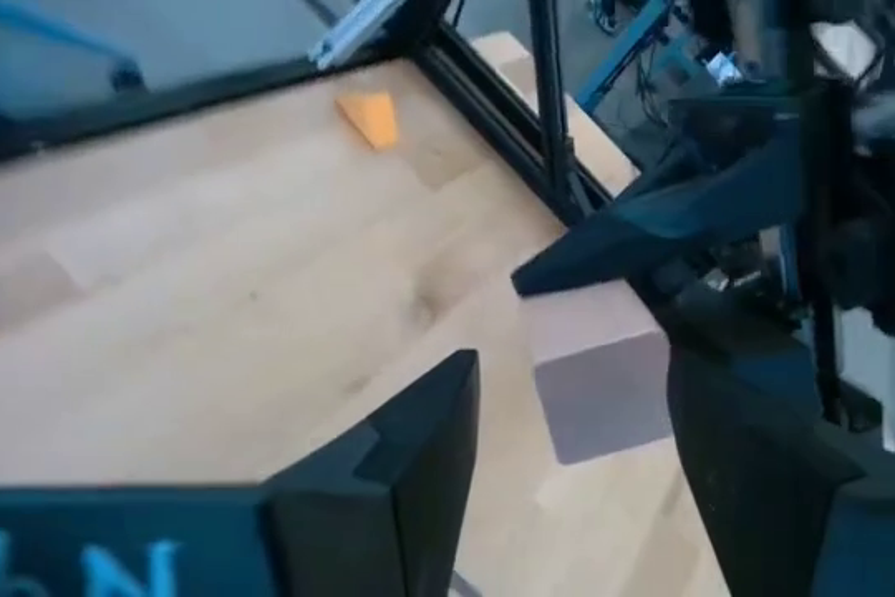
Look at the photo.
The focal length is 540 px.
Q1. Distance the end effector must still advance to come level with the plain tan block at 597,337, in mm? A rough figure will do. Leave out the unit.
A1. 20

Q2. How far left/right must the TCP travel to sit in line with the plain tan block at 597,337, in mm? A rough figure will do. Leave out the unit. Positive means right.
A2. +8

